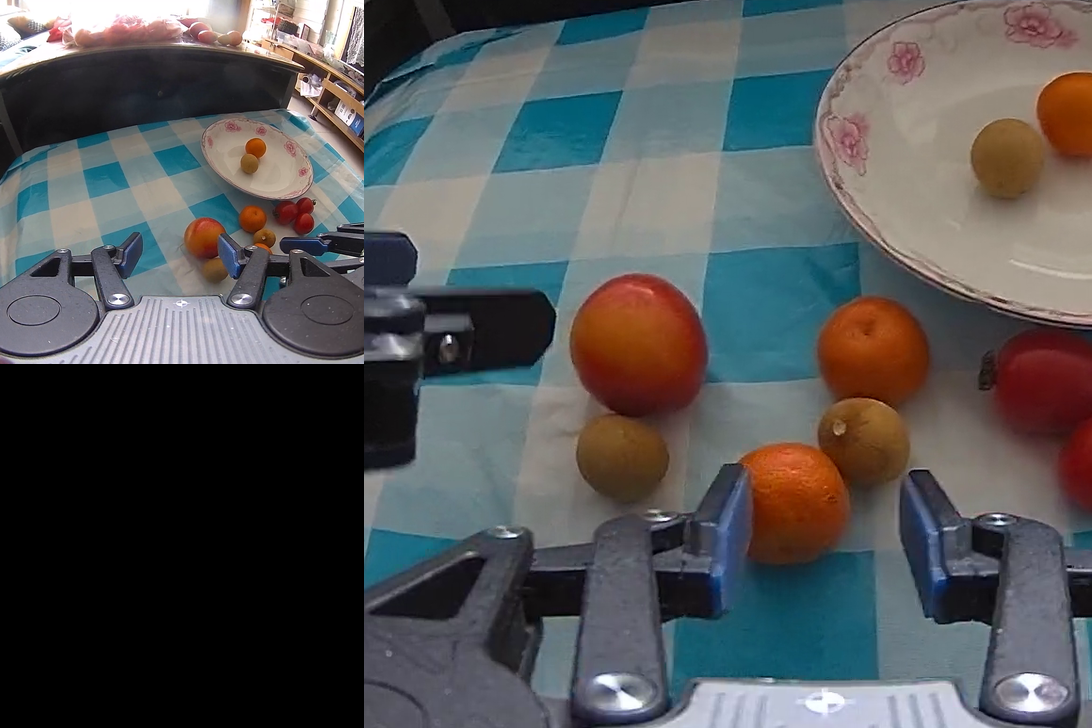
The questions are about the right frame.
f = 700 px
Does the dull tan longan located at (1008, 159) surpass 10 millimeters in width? yes
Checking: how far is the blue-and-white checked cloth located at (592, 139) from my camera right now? around 290 millimeters
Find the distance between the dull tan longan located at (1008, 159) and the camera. around 225 millimeters
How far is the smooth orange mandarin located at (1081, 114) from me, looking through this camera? around 229 millimeters
